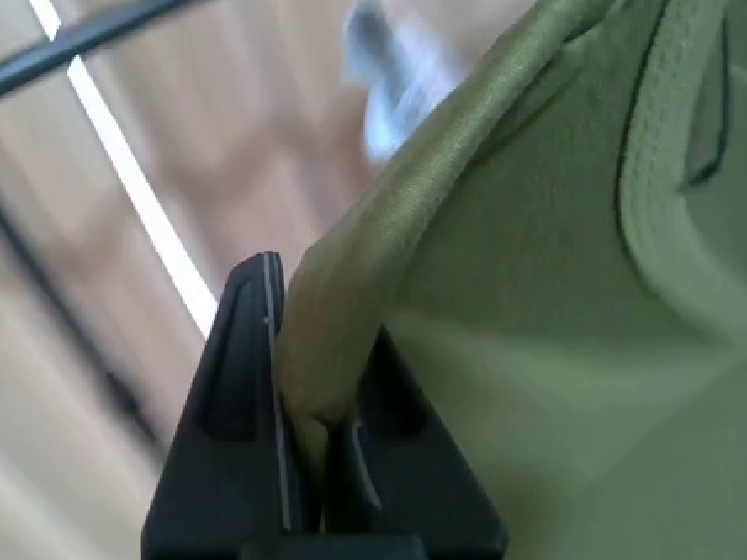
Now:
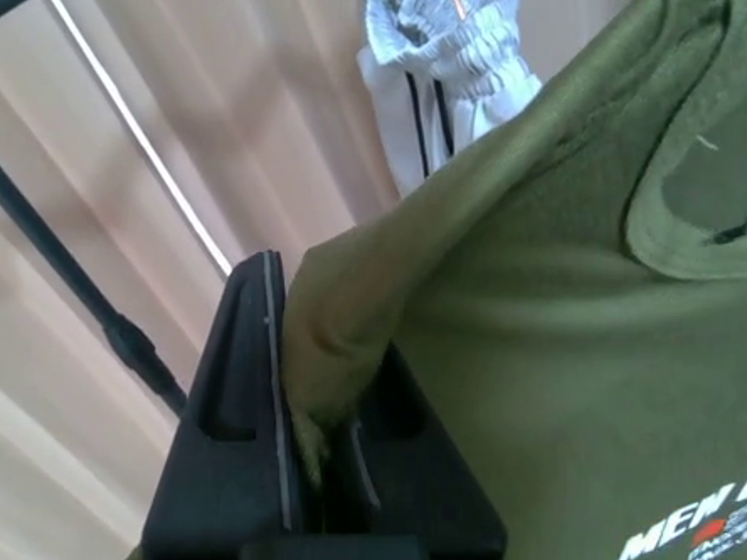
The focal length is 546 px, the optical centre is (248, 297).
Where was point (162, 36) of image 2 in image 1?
[165, 98]
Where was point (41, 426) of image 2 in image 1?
[7, 470]
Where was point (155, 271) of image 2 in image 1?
[139, 318]
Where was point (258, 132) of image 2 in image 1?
[249, 191]
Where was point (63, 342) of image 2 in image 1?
[39, 385]
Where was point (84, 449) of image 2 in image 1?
[50, 495]
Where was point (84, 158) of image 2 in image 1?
[80, 207]
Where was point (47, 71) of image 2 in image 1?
[52, 123]
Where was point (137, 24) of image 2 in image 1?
[142, 85]
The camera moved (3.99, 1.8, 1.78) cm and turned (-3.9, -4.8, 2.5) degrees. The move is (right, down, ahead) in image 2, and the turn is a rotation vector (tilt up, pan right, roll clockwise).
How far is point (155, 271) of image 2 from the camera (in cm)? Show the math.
Match in image 1: (139, 318)
Lens distortion: small
Corrected for the turn = (139, 318) rotated by (3.9, 4.8, -2.5) degrees = (186, 284)
Parallax in x = 186 - 155 = 31 px
Pixels from centre = 186 - 248 = -62 px
Depth = (focal length * move right - pixels from centre * move ahead) / parallax = (546 * 3.99 - (-62) * 1.78) / 31 = (2178.54 - (-110.36)) / 31 = 2288.9 / 31 = 73.8 cm
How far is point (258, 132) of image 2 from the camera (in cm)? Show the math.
Match in image 1: (249, 191)
Lens distortion: small
Corrected for the turn = (249, 191) rotated by (3.9, 4.8, -2.5) degrees = (290, 150)
Parallax in x = 290 - 258 = 32 px
Pixels from centre = 290 - 248 = 42 px
Depth = (focal length * move right - pixels from centre * move ahead) / parallax = (546 * 3.99 - 42 * 1.78) / 32 = (2178.54 - 74.76) / 32 = 2103.78 / 32 = 65.7 cm
